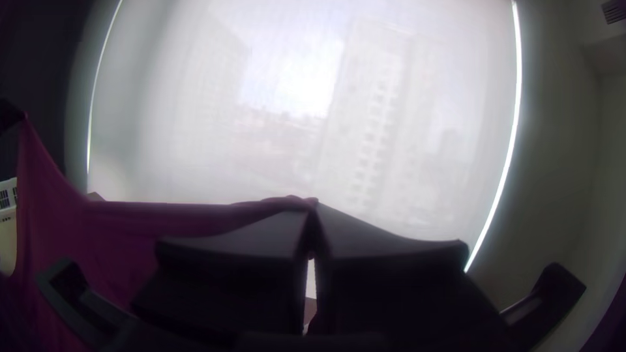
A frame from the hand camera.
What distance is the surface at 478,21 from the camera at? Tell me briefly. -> The scene depth at the surface at 478,21 is 51.5 centimetres.
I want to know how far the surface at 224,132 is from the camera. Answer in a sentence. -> From where the picture was taken, the surface at 224,132 is about 63.8 centimetres away.
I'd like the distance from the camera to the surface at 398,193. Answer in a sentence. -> The distance between the camera and the surface at 398,193 comes out to 61.1 centimetres.
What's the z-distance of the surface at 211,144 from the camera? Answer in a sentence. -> The z-distance from the camera to the surface at 211,144 is 64.7 centimetres.
